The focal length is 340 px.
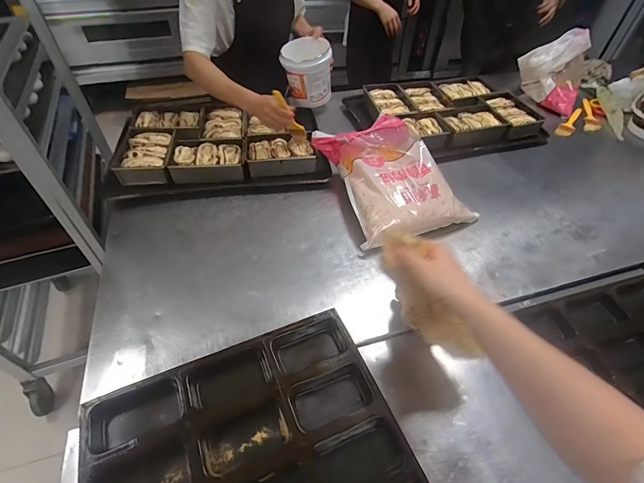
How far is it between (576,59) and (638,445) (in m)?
1.292

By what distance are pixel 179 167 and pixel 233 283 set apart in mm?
369

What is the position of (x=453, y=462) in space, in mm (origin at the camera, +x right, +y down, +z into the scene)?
(204, 342, 528)

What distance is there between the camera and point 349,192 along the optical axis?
2.778 ft

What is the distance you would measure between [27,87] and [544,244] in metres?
1.388

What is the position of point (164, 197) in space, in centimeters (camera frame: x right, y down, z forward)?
(-40.5, -11.3, 87.2)

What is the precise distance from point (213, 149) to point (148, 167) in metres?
0.171

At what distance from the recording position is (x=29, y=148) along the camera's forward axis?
699mm

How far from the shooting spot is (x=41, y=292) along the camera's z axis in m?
1.332

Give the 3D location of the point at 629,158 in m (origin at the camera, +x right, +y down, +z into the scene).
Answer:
(1.089, -0.295, 1.205)

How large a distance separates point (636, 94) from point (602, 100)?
0.296ft

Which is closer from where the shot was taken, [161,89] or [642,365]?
[642,365]

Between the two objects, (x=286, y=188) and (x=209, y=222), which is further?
(x=286, y=188)

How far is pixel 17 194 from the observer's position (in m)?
1.104

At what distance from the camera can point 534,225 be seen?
0.836m

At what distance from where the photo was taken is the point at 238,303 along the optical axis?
68.5 centimetres

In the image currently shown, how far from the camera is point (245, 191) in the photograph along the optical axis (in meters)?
0.909

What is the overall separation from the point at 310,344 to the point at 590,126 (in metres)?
1.293

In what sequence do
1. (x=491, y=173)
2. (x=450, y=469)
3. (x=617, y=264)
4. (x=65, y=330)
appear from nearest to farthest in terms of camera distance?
1. (x=450, y=469)
2. (x=617, y=264)
3. (x=491, y=173)
4. (x=65, y=330)

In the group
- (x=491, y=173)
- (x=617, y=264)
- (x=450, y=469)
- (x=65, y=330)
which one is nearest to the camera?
(x=450, y=469)

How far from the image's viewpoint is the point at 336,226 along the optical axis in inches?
32.75

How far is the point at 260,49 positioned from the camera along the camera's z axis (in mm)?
1166

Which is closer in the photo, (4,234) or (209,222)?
(209,222)
